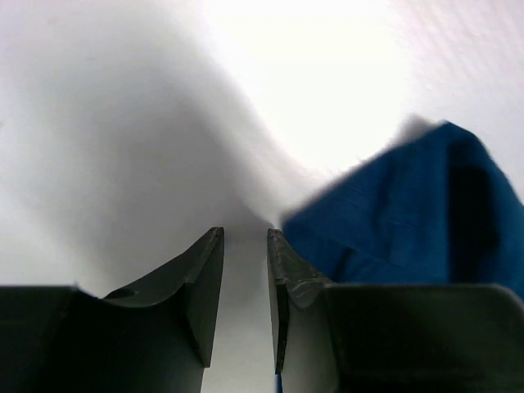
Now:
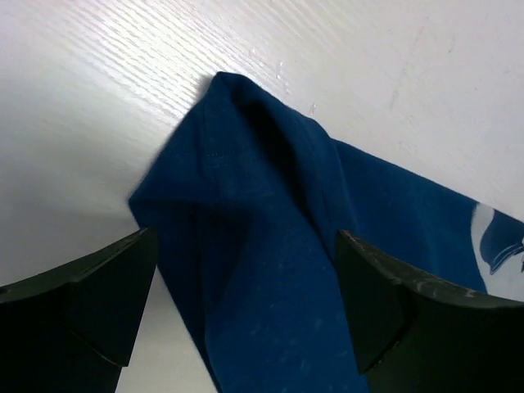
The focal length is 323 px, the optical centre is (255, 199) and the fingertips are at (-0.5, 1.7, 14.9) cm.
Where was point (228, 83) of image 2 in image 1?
[453, 138]
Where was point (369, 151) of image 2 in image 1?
out of view
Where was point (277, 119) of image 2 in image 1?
[494, 196]
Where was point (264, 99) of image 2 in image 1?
[488, 169]
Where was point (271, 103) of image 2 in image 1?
[494, 177]
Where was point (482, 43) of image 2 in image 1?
out of view
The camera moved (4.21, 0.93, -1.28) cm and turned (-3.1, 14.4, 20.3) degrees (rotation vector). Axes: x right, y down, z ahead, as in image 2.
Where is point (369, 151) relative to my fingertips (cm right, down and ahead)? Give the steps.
In image 1: out of view, so can't triangulate
Depth by eye ≈ 21.9 cm
Right of the camera = (x − centre x) × depth ÷ focal length = (369 − 255) × 21.9 ÷ 323 = 7.7 cm
Down from the camera = (y − centre y) × depth ÷ focal length = (151 − 199) × 21.9 ÷ 323 = -3.3 cm
Offset = (right, down, depth) − fingertips = (7.7, -3.3, 21.9) − (-0.5, 1.7, 14.9) = (8.2, -5.0, 7.0) cm
Between the fingers? no
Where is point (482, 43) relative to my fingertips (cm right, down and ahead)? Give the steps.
In image 1: out of view, so can't triangulate
Depth by eye ≈ 23.5 cm
Right of the camera ≈ 16.8 cm
Down from the camera ≈ -11.5 cm
Offset = (right, down, depth) − fingertips = (16.8, -11.5, 23.5) − (-0.5, 1.7, 14.9) = (17.3, -13.2, 8.6) cm
Between the fingers? no
